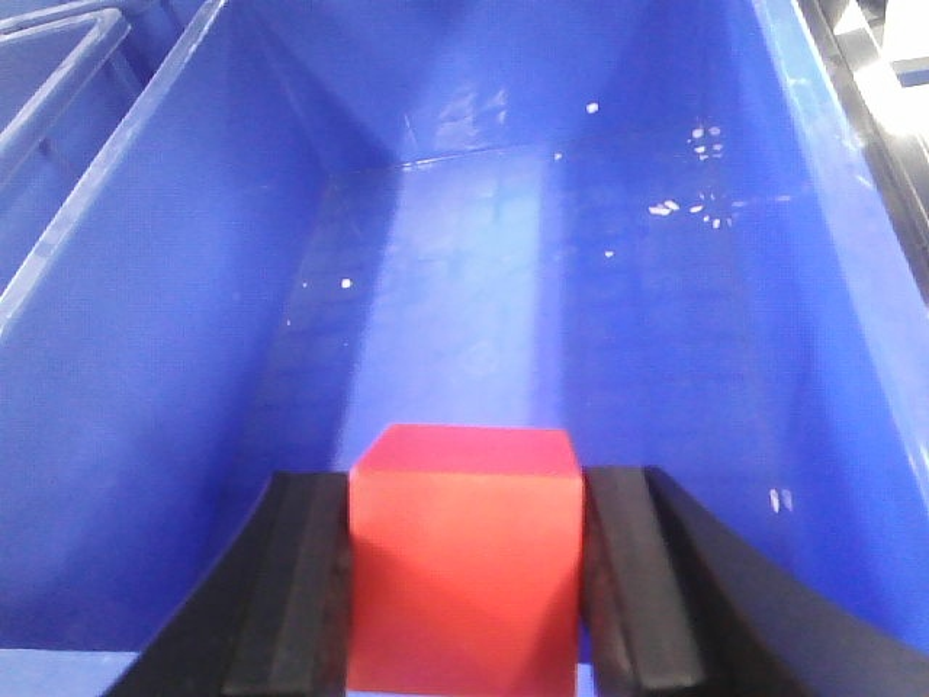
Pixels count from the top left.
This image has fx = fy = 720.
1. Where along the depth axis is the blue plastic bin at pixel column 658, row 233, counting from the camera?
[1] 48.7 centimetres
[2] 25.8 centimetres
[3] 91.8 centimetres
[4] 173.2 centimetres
1
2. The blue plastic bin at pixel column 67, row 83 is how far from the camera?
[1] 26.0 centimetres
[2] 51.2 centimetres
2
